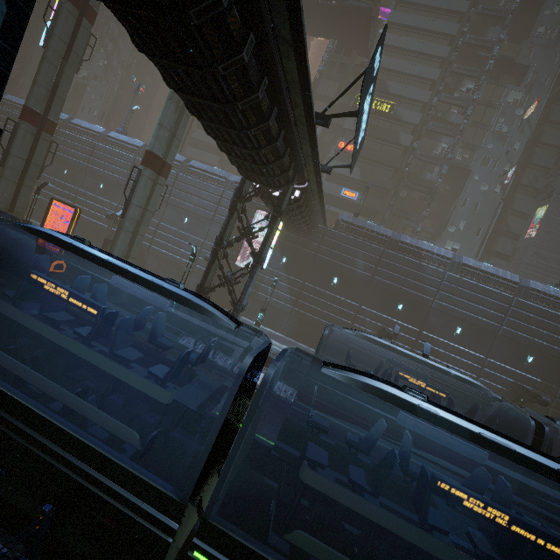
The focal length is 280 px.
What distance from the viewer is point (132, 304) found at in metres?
19.8

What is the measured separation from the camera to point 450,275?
26125 millimetres

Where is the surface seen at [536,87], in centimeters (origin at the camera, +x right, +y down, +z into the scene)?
(3339, -2497, 3641)

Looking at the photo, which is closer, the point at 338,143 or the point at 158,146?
the point at 158,146

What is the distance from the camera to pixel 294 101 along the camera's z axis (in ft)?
32.9

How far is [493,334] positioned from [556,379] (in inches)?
239

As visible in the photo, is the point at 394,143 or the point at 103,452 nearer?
the point at 103,452

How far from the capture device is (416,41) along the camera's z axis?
36.6 meters

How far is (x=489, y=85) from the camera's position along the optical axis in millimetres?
37594

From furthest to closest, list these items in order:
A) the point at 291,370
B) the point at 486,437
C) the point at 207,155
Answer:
the point at 207,155
the point at 291,370
the point at 486,437

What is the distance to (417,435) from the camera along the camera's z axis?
34.2 ft

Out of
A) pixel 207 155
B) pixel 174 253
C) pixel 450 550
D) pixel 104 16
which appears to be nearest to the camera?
pixel 450 550

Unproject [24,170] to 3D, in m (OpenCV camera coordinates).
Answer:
(-19.33, -8.32, 21.22)

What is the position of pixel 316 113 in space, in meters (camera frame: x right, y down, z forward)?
(1.38, -6.33, 10.63)

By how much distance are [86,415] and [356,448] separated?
216 inches

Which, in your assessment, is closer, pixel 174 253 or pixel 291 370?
pixel 291 370

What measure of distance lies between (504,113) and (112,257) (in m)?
50.2

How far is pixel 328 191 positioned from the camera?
38125 millimetres

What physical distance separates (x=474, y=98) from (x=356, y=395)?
42253mm

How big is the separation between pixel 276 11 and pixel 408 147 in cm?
3584

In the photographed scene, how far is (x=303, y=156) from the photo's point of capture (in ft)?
47.0

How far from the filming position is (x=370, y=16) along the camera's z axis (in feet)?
108

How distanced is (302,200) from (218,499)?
16.4 m
